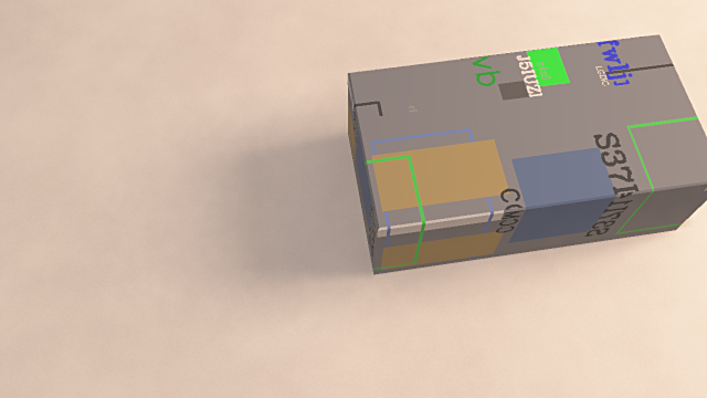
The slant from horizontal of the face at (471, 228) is 90 degrees.
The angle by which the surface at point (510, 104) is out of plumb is 90 degrees.
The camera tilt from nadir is 27 degrees.
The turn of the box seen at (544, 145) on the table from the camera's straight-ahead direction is 80 degrees.
